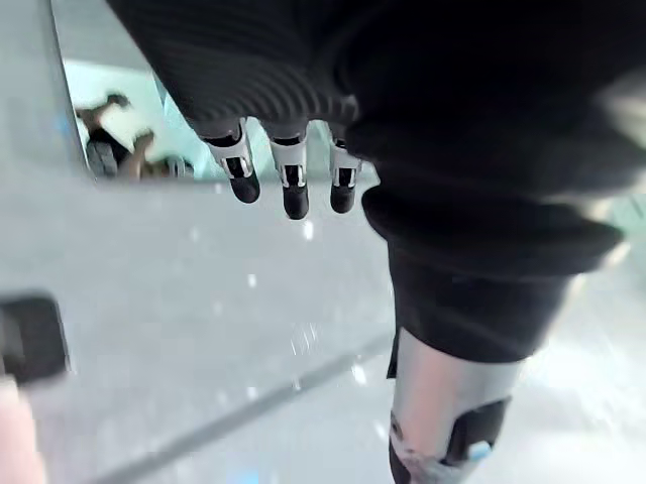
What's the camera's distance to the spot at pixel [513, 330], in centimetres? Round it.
6 centimetres.
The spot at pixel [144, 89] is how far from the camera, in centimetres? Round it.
29 centimetres.
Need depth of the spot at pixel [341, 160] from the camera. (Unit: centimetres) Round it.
15 centimetres.
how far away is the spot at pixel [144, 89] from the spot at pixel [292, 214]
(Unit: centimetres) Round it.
23 centimetres.
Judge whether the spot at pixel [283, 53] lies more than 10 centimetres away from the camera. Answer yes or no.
No.
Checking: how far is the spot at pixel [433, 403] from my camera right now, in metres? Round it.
0.07 metres.
